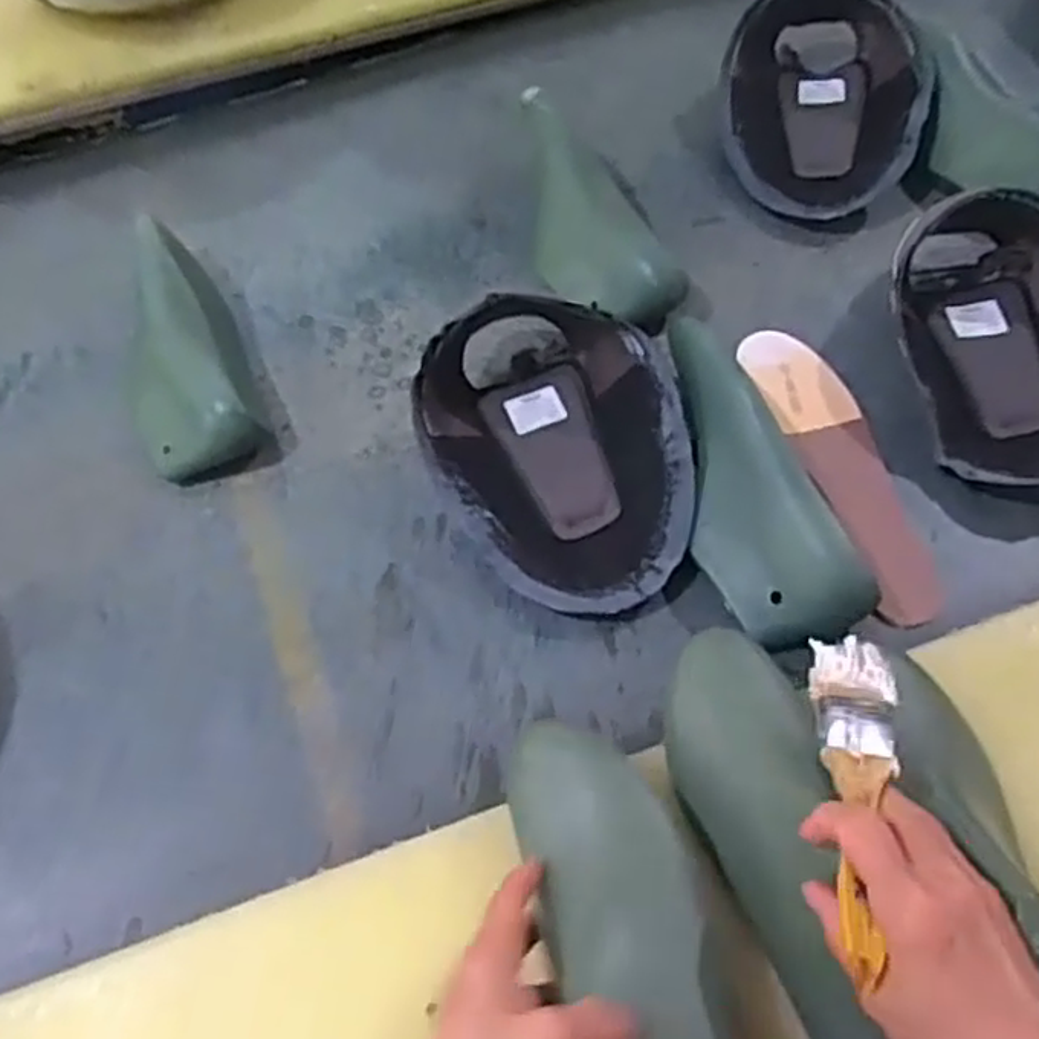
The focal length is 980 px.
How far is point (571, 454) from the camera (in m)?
0.650
